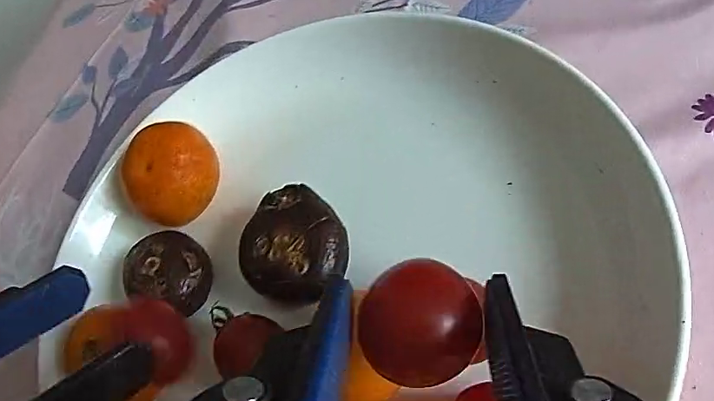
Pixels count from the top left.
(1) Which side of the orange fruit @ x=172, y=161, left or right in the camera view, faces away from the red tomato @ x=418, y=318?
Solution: left
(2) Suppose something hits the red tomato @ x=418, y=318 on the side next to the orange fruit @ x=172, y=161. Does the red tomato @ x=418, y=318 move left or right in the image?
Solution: right
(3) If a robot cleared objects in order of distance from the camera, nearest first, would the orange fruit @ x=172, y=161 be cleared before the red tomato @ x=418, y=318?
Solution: no
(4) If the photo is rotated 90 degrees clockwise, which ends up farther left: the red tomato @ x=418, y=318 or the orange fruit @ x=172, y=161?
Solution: the red tomato
